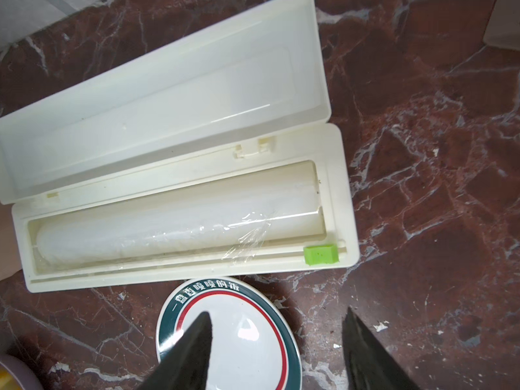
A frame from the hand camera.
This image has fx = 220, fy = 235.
Determine which of the green slider and the plate seen at (247,351) is farther from the gripper's fingertips and name it.
The plate.
Where the plate seen at (247,351) currently is, that's where the plastic wrap seen at (251,232) should go; what's the move in the camera's left/right, up/down and forward/back directions?
Left 1.4cm, then down 14.4cm, then forward 9.0cm.
